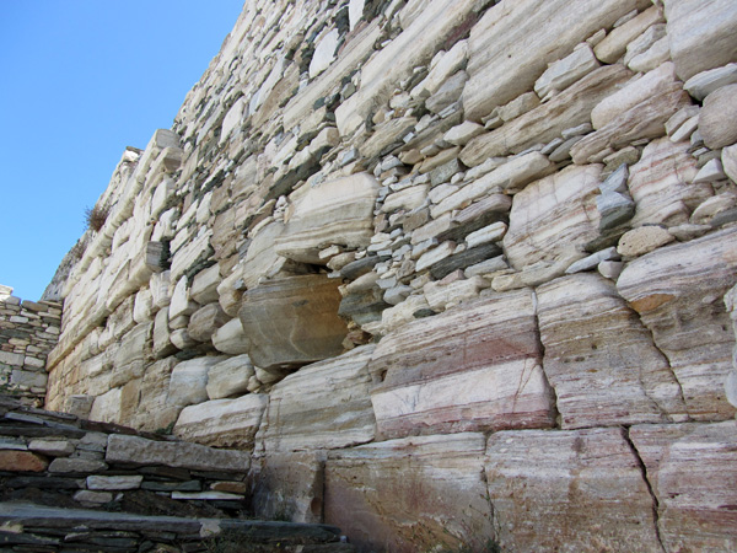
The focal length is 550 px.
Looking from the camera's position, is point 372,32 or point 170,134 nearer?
point 372,32

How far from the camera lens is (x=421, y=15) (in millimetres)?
3389

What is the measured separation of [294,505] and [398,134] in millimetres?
2126

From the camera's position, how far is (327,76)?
430 centimetres

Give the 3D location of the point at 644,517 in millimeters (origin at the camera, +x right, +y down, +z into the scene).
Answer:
(818, 716, 1642)

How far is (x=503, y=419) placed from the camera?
213 centimetres

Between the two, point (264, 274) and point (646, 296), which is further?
point (264, 274)

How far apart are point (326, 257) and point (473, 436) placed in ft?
5.38

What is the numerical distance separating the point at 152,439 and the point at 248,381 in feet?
2.58

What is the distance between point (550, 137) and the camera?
2.43 metres

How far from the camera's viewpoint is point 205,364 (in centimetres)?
458

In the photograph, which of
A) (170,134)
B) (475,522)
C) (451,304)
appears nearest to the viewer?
(475,522)

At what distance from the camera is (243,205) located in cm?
474

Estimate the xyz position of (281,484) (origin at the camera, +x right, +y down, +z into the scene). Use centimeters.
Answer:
(-48, 114, 304)

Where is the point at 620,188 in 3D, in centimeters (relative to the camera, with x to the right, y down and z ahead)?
(94, -33, 205)

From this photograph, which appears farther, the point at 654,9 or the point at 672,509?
the point at 654,9

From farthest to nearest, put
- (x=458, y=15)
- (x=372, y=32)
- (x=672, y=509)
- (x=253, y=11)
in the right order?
(x=253, y=11), (x=372, y=32), (x=458, y=15), (x=672, y=509)

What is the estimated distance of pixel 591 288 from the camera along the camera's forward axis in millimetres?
2002

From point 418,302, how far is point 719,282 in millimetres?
1317

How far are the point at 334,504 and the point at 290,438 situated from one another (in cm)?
59

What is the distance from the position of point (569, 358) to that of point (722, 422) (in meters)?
0.52

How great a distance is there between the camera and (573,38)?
8.01 feet

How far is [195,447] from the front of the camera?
3088 mm
